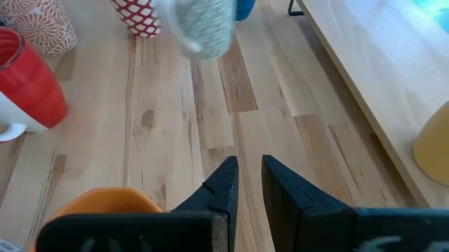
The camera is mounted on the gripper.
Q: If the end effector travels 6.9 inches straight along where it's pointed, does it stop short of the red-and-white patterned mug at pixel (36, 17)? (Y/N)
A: Y
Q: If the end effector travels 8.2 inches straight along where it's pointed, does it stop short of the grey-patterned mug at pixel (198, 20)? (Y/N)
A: N
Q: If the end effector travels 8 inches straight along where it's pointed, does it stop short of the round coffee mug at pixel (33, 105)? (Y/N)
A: N
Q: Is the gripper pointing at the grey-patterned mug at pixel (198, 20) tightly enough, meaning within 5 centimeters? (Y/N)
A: N
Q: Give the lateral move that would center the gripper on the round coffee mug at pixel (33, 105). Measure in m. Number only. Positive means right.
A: -0.231
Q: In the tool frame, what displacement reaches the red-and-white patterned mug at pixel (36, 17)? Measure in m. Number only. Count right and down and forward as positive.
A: (-0.278, -0.087, 0.250)
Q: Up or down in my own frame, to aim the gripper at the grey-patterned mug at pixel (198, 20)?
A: up
